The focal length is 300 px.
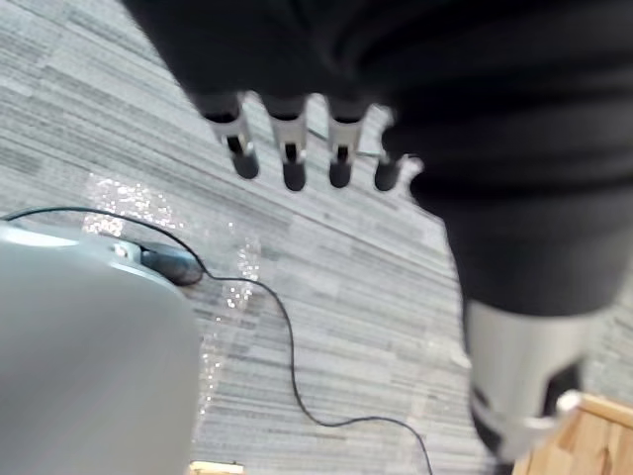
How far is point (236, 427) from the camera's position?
24.19 inches

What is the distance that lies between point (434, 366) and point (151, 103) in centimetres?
89.4

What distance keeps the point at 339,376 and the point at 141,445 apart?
557 mm

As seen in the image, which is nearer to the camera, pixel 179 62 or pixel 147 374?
pixel 179 62

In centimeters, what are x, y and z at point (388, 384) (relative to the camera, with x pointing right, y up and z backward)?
(16.3, -35.8, -76.1)

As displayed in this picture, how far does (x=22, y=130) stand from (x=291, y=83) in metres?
0.631

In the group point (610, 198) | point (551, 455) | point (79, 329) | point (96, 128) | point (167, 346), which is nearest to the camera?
point (610, 198)

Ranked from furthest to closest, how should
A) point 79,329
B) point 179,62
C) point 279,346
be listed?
point 279,346
point 79,329
point 179,62

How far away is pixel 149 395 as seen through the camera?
8.13 inches

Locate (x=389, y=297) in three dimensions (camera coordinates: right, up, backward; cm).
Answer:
(16.5, -13.5, -75.8)

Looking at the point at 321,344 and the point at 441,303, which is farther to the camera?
the point at 441,303

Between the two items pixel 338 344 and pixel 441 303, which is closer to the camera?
pixel 338 344

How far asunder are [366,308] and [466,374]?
0.403 meters

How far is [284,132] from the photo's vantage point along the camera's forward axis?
0.459 feet

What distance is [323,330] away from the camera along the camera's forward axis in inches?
27.21

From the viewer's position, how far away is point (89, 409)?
0.190 metres

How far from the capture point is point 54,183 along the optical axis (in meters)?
0.487

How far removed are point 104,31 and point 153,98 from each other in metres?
0.128

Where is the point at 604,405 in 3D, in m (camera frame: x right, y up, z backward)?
(0.683, -0.394, -0.715)

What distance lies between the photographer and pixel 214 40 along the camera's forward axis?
6.6 cm

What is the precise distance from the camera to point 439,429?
828 millimetres

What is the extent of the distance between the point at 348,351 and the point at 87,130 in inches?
26.56

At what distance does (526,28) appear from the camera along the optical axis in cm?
3.6
